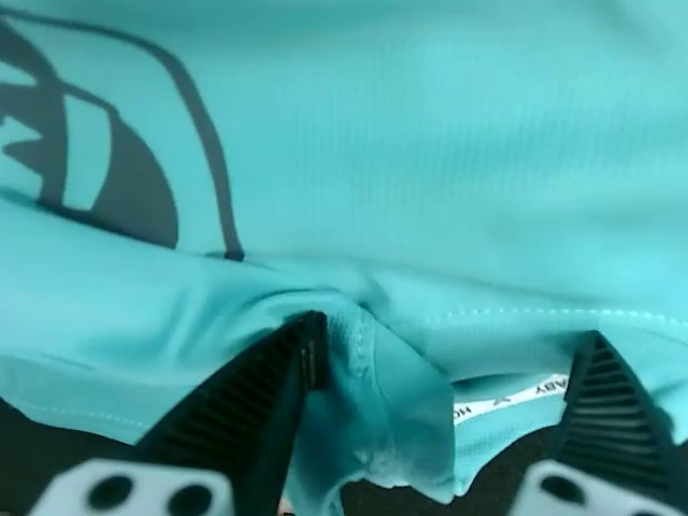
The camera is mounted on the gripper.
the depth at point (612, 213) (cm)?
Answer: About 10.8 centimetres
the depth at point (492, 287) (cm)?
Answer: About 12.0 centimetres
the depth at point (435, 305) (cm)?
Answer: About 12.2 centimetres
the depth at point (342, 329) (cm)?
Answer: About 12.4 centimetres
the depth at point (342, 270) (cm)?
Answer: About 12.3 centimetres
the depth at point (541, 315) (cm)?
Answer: About 11.8 centimetres
